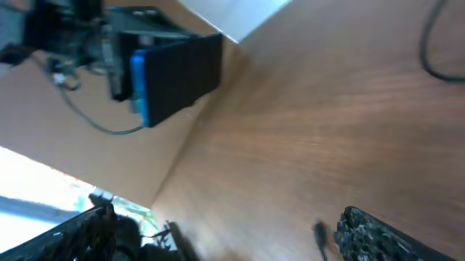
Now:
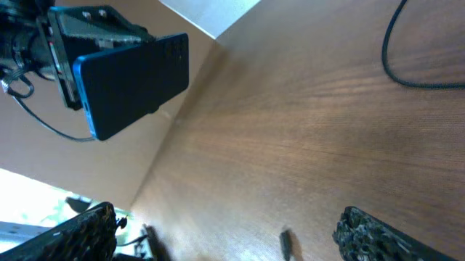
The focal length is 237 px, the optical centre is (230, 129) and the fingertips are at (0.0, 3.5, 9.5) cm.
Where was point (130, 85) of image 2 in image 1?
[175, 77]
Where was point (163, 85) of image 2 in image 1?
[201, 81]
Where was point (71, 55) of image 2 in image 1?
[125, 50]
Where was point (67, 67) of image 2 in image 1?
[118, 61]
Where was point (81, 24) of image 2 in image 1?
[136, 22]
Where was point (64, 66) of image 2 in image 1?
[116, 60]
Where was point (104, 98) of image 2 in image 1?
[154, 88]
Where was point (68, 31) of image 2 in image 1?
[125, 28]
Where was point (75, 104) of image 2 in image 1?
[122, 95]
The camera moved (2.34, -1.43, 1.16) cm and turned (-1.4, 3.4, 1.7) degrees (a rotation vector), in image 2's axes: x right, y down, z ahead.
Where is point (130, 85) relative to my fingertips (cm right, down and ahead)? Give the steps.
In image 1: (175, 77)
Lens distortion: small
Without the rotation = (175, 77) rotated by (1.4, -3.4, -1.7) degrees = (158, 72)
Disparity in x = 158 - 130 = 28 px
Pixels from centre = 158 - 230 = -72 px
Depth = (focal length * move right - pixels from centre * move ahead) / disparity = (237 * 2.34 - (-72) * 1.16) / 28 = (554.58 - (-83.52)) / 28 = 638.1 / 28 = 22.8 cm
Right of the camera = (x - centre x) * depth / focal length = (130 - 230) * 22.8 / 237 = -9.6 cm
Down from the camera = (y - centre y) * depth / focal length = (85 - 129) * 22.8 / 237 = -4.2 cm
Offset = (right, down, depth) - fingertips = (-9.6, -4.2, 22.8) - (0.0, 3.5, 9.5) = (-9.6, -7.7, 13.3) cm
Between the fingers? no
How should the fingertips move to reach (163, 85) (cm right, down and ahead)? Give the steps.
In image 1: (201, 81)
Lens distortion: small
Without the rotation = (201, 81) rotated by (1.4, -3.4, -1.7) degrees = (185, 76)
Disparity in x = 185 - 163 = 22 px
Pixels from centre = 185 - 230 = -45 px
Depth = (focal length * move right - pixels from centre * move ahead) / disparity = (237 * 2.34 - (-45) * 1.16) / 22 = (554.58 - (-52.2)) / 22 = 606.78 / 22 = 27.6 cm
Right of the camera = (x - centre x) * depth / focal length = (163 - 230) * 27.6 / 237 = -7.8 cm
Down from the camera = (y - centre y) * depth / focal length = (85 - 129) * 27.6 / 237 = -5.1 cm
Offset = (right, down, depth) - fingertips = (-7.8, -5.1, 27.6) - (0.0, 3.5, 9.5) = (-7.8, -8.6, 18.1) cm
Between the fingers? no
